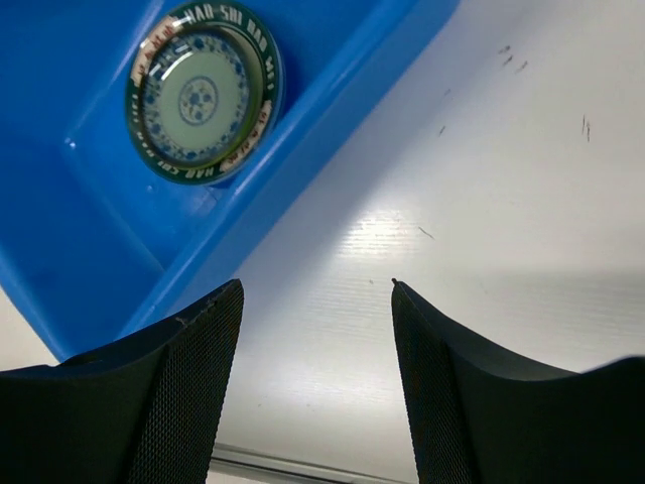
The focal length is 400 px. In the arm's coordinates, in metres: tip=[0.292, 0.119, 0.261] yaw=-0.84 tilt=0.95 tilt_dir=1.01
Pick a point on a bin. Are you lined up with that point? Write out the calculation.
Bin: pixel (228, 228)
Going straight down, the gripper lands at: (420, 265)
Offset right in the picture ≈ -0.116 m
Offset up in the picture ≈ 0.030 m
Picture right, in the arm's axes = (cos(yaw), sin(yaw)) = (cos(-0.84), sin(-0.84)) = (0.667, -0.745)
Picture up, in the arm's axes = (-sin(yaw), cos(yaw)) = (0.745, 0.667)
Move = offset right × picture right + offset up × picture up = -0.116 × (0.667, -0.745) + 0.030 × (0.745, 0.667) = (-0.055, 0.106) m
New position = tip + move = (0.292, 0.119) + (-0.055, 0.106) = (0.237, 0.225) m
Length of the move = √((-0.055)² + 0.106²) = 0.119 m
Lined up (within 0.02 m)? 0.119 ≥ 0.02, so no
